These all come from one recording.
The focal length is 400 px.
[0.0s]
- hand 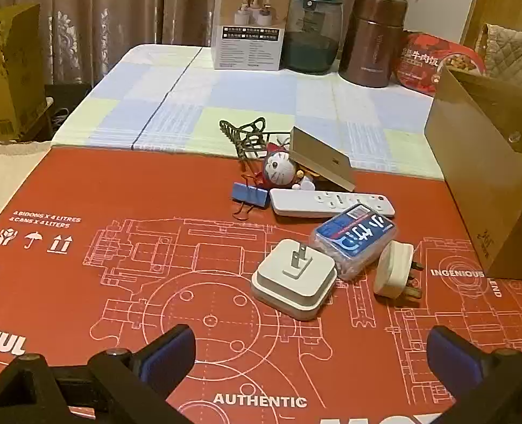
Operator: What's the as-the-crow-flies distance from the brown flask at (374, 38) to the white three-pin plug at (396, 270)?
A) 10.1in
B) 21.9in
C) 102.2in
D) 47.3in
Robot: B
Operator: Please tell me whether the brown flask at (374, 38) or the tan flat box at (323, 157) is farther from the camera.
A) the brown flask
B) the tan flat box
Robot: A
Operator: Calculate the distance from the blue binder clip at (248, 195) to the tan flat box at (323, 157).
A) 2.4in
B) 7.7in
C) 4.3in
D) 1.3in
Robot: C
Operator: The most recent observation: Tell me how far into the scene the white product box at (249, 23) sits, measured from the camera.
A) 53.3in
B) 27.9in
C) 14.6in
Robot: B
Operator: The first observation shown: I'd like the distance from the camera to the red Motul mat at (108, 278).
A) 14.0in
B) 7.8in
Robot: A
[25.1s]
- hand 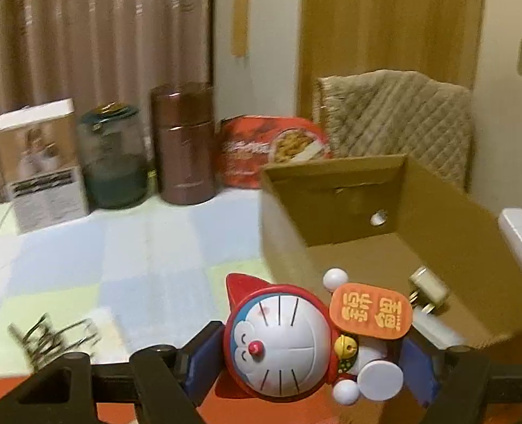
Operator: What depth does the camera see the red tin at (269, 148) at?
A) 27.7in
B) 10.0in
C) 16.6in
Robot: A
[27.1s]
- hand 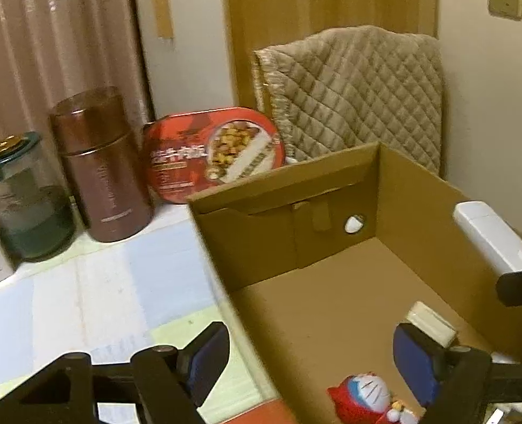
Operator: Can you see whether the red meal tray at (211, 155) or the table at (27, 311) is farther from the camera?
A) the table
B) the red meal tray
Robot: B
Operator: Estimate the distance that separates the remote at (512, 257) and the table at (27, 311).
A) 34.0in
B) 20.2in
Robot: B
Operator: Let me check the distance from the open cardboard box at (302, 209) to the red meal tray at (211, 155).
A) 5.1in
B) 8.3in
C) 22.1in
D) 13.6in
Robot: B
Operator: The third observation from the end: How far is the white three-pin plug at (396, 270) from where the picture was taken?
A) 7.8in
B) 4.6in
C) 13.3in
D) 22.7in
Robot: C
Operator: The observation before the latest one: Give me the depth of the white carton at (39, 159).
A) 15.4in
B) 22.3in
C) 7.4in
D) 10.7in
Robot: B
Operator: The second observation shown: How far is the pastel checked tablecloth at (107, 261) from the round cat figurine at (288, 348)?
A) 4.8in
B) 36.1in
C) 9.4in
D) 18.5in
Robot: D
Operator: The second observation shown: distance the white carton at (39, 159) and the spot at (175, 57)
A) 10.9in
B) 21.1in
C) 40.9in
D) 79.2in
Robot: C
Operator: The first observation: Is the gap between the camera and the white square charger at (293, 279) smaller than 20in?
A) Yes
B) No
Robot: A
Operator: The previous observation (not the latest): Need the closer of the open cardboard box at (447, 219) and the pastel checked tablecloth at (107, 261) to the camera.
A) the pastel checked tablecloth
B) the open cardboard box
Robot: B
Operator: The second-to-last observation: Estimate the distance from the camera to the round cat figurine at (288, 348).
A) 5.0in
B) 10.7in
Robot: A
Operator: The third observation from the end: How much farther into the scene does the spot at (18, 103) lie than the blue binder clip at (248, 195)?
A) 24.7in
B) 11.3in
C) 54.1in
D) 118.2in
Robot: A
